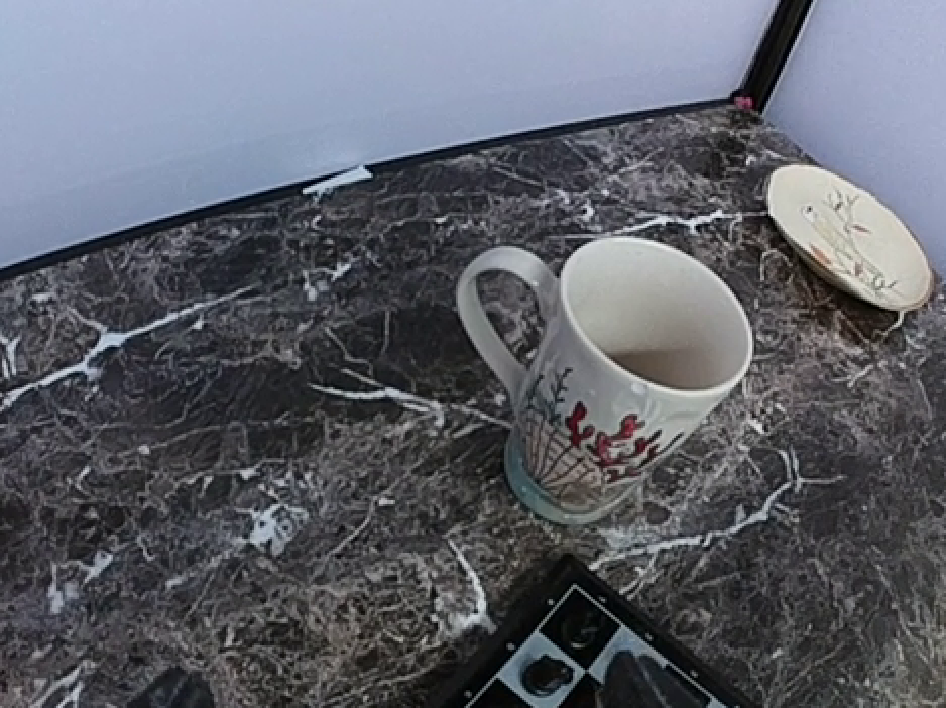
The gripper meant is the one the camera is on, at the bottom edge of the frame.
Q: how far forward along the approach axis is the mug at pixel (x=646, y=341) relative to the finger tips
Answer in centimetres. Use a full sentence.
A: Along the tool axis, the mug at pixel (x=646, y=341) sits beyond the tool tip by 23.8 centimetres.
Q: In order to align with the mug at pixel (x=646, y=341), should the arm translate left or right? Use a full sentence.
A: Relative to the end effector, the mug at pixel (x=646, y=341) falls on the right.
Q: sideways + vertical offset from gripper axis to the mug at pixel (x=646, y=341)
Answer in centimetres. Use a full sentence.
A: The sideways and vertical offset from the gripper's axis to the mug at pixel (x=646, y=341) is 12.2 centimetres right and 5.0 centimetres down.
